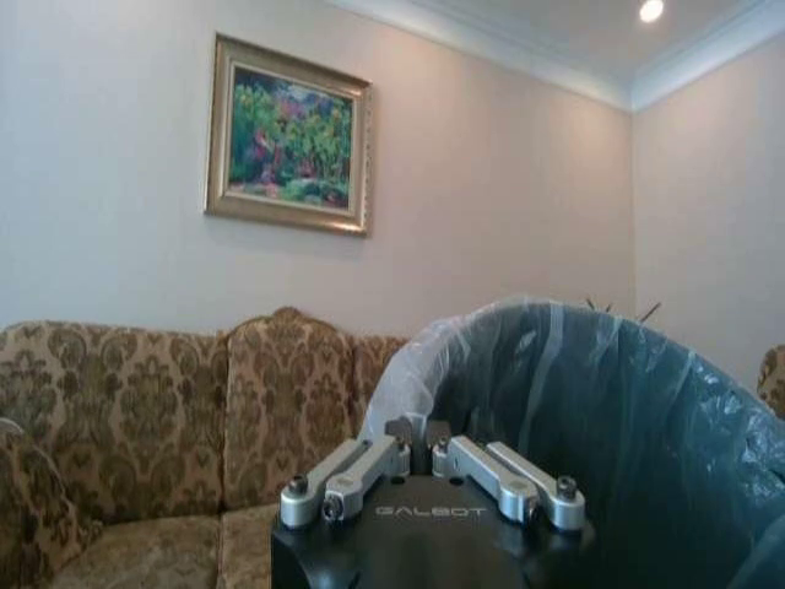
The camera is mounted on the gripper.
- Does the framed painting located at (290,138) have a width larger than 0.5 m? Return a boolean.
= true
